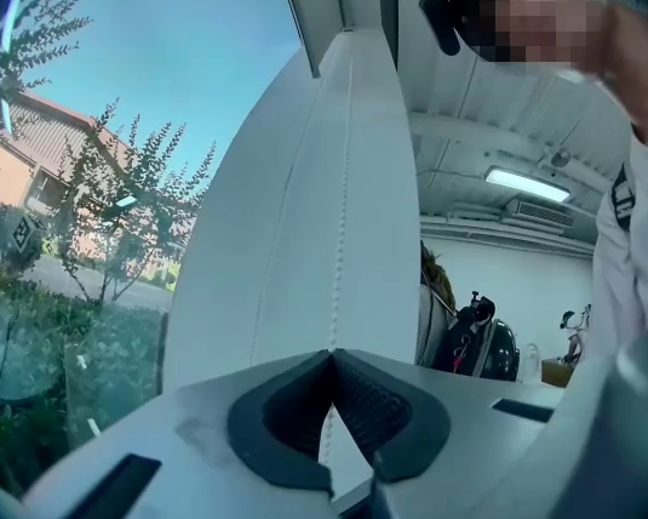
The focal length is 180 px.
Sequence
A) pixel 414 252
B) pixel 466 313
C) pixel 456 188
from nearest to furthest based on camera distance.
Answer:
pixel 414 252
pixel 466 313
pixel 456 188

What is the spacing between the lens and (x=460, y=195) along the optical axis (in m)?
2.018

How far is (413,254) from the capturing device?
21.5 centimetres

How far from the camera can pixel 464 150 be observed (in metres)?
1.398

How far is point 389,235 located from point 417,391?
0.189 m

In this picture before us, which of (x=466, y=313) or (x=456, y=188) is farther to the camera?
(x=456, y=188)

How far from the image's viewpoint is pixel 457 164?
1.580 meters

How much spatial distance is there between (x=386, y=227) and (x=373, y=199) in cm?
4.3

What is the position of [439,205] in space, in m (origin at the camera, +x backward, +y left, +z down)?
(-2.329, -1.656, -0.781)

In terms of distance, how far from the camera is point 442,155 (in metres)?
1.549

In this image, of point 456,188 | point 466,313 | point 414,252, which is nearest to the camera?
point 414,252

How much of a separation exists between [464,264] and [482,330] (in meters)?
2.544

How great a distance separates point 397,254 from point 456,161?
213.7cm

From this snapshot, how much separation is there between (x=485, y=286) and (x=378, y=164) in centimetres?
301.0

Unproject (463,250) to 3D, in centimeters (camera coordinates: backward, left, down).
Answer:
(-238.6, -211.5, -14.1)

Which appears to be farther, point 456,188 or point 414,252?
point 456,188

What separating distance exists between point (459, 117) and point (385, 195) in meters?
1.771

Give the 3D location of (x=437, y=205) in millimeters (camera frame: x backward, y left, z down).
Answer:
(-2334, -1639, -781)

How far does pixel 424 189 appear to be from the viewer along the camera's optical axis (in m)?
2.114

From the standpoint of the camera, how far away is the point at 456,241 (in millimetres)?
2452

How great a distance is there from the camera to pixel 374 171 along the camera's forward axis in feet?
0.807

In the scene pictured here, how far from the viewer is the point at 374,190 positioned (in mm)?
237
